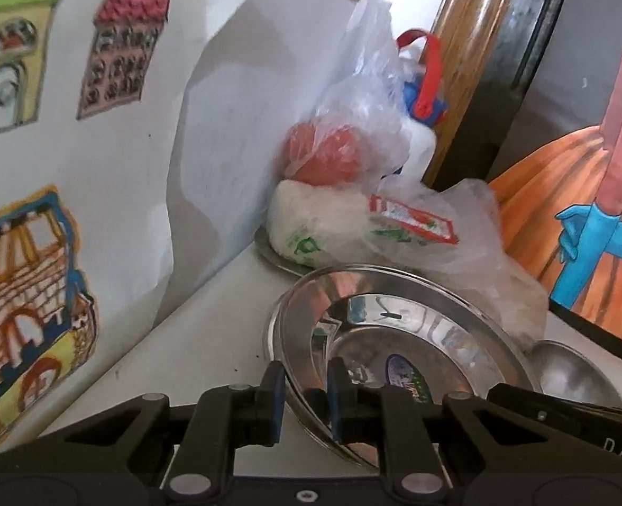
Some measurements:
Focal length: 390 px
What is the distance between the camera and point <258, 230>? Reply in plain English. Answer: The camera is separated from point <258, 230> by 35.4 centimeters.
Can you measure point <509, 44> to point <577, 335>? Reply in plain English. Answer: In the real scene, point <509, 44> and point <577, 335> are separated by 48.9 centimeters, point to point.
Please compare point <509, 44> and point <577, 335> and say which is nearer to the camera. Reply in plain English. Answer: Comparing point <509, 44> and point <577, 335>, the smaller distance from the camera belongs to point <577, 335>.
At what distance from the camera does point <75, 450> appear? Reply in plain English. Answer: The z-distance from the camera to point <75, 450> is 6.1 centimeters.
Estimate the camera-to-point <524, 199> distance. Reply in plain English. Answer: Point <524, 199> appears at a camera distance of 66.7 centimeters.
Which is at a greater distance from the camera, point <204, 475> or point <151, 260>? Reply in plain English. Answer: Comparing how far point <204, 475> and point <151, 260> are from the camera, the farther is point <151, 260>.
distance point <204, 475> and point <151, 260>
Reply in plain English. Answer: Measured in 3D, the distance from point <204, 475> to point <151, 260> is 16.0 centimeters.
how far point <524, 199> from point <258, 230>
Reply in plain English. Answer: The 3D distance between point <524, 199> and point <258, 230> comes to 55.4 centimeters.
